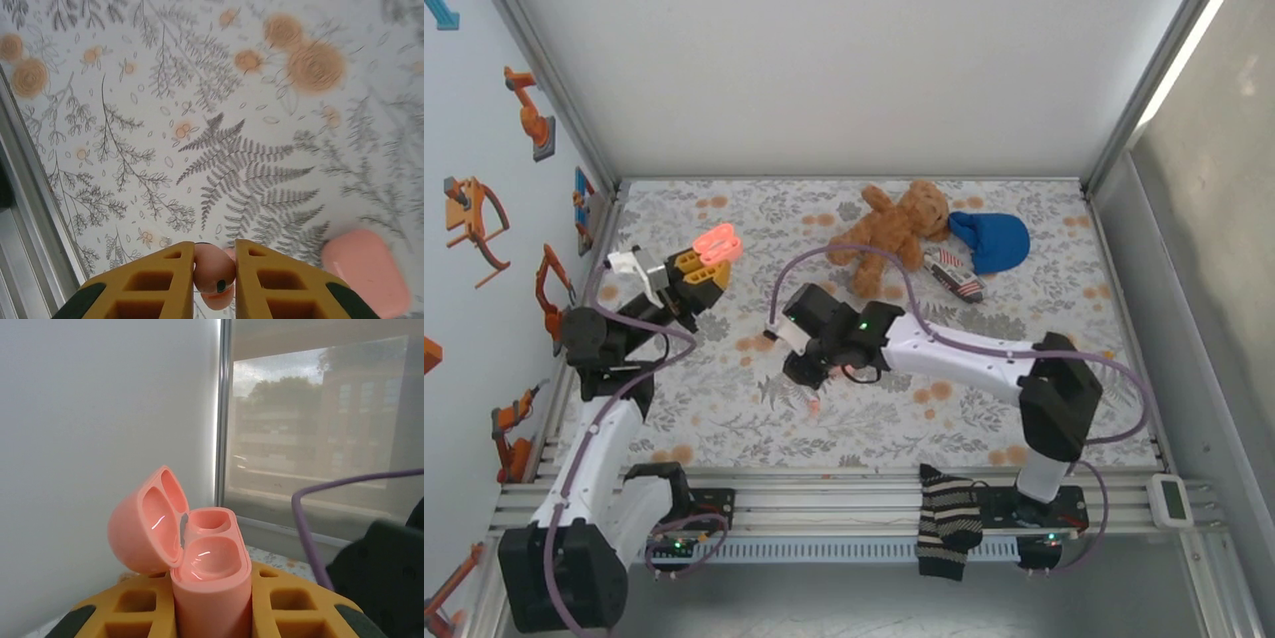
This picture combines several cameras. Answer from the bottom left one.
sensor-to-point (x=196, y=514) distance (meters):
0.09
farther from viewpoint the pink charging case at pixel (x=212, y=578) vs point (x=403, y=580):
point (x=403, y=580)
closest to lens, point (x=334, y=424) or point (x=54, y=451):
point (x=54, y=451)
